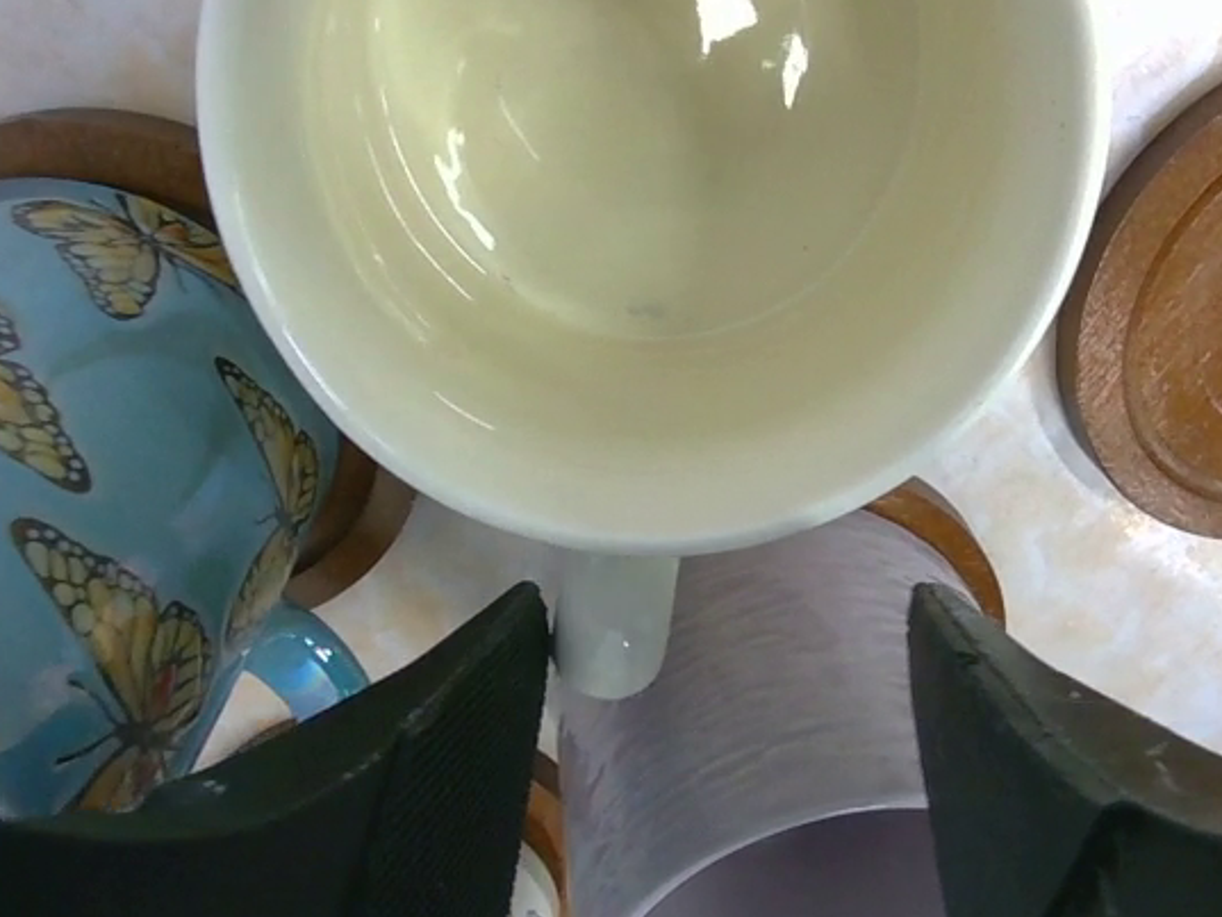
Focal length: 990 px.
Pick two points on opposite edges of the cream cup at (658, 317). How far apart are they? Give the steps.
Actual span ≈ 8.5 cm
Edges: (260, 317), (1050, 317)
Span in the image = 1050 - 260 = 790 px
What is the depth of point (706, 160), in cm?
17.9
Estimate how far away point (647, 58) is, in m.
0.171
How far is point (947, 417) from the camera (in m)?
0.114
